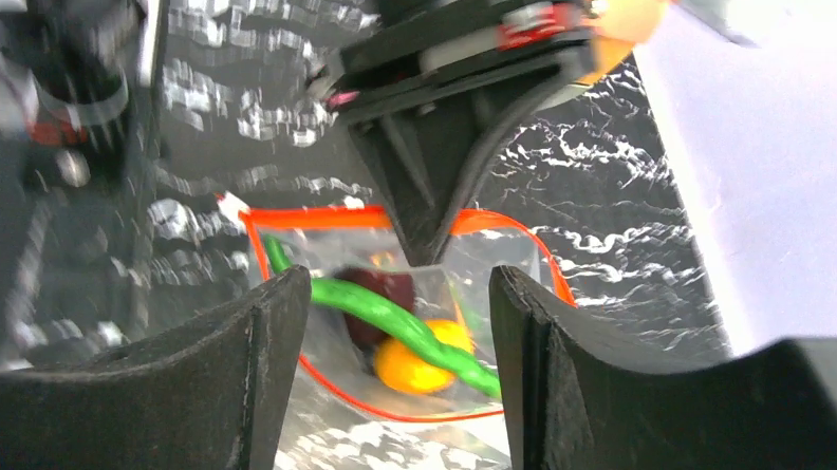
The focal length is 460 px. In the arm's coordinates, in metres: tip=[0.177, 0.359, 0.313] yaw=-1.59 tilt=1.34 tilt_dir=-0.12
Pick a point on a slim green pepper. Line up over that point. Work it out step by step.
Slim green pepper: pixel (338, 295)
Going straight down, the gripper lands at: (281, 378)
Offset right in the picture: about 0.020 m
Offset up in the picture: about 0.044 m
Picture right, in the arm's axes = (cos(yaw), sin(yaw)) = (cos(-1.59), sin(-1.59)) = (-0.019, -1.000)
Picture up, in the arm's axes = (-sin(yaw), cos(yaw)) = (1.000, -0.019)
Move = offset right * picture right + offset up * picture up = 0.020 * (-0.019, -1.000) + 0.044 * (1.000, -0.019) = (0.044, -0.021) m
Goal = tip + move = (0.177, 0.359) + (0.044, -0.021) = (0.221, 0.338) m
Distance to move = sqrt(0.044^2 + (-0.021)^2) = 0.049 m
Lined up before the move (within 0.02 m)? 0.049 >= 0.02, so no
